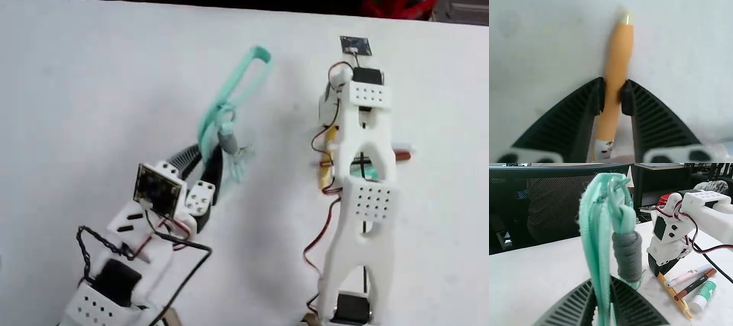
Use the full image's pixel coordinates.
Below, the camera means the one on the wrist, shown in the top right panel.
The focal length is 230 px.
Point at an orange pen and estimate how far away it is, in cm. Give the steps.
Pixel: (618, 55)
Endpoints: (600, 158), (626, 13)
Span in the image = sqrt((626 - 600)**2 + (158 - 13)**2) = 147 px
True span ~ 8.4 cm
Distance = focal length * true span / span in the image = 230 * 8.4 / 147 = 13.1 cm
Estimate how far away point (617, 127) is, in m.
0.137
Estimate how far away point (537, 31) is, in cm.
12.6
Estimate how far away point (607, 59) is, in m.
0.129
